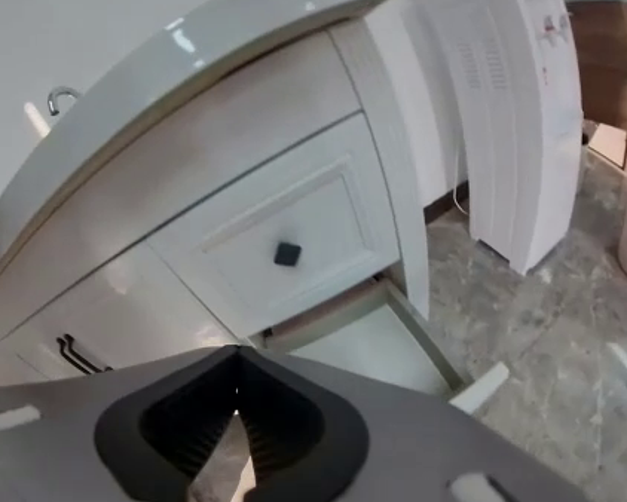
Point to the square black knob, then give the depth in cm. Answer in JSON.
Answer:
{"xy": [287, 254], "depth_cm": 28.1}

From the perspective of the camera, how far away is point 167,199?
0.204 meters

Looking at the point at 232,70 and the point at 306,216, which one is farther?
the point at 306,216

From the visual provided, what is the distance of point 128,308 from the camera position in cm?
24.8

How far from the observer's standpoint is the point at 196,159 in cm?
19.8

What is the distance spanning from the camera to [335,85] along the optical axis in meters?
0.215

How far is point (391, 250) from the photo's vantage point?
357 millimetres

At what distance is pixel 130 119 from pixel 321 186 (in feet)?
0.699

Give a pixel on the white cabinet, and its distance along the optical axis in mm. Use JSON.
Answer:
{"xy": [222, 180], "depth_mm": 219}

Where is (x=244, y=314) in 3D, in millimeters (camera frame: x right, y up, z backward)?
(-101, -98, -325)

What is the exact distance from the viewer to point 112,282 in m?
0.221

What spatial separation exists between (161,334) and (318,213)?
1.003 feet

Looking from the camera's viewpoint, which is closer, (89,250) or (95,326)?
(89,250)

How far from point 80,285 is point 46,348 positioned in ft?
0.788

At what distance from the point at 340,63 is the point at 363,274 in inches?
11.21

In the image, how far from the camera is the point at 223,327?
324 mm

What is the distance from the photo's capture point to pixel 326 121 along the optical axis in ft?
0.756

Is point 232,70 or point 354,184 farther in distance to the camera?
point 354,184

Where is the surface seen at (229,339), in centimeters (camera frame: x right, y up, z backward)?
(-13.2, -15.0, -34.2)
